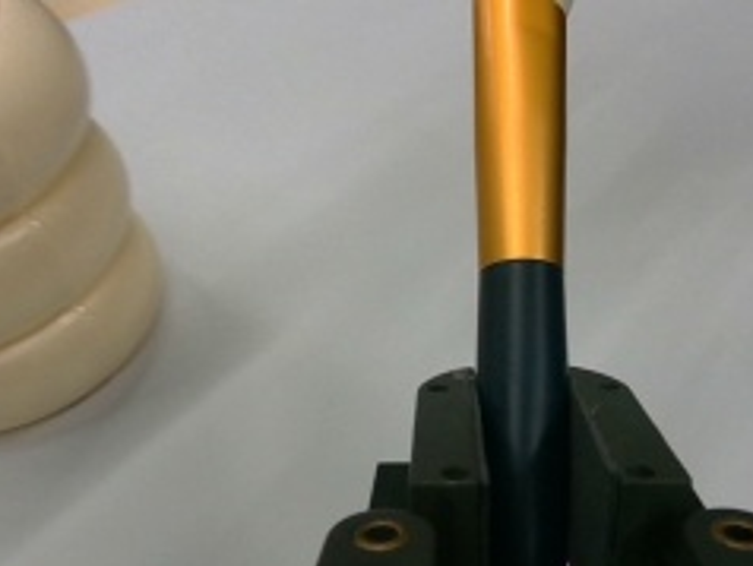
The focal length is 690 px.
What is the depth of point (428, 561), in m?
0.066
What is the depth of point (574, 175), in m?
0.299
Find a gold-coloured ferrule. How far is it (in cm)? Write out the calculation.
Pixel: (520, 134)
Endpoints: (476, 132), (564, 132)
Size in the image = 564 - 476 = 88 px
Actual size ≈ 1.3 cm
Depth = focal length · actual size / size in the image = 690 · 1.3 / 88 = 10.2 cm
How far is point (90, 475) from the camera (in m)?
0.196
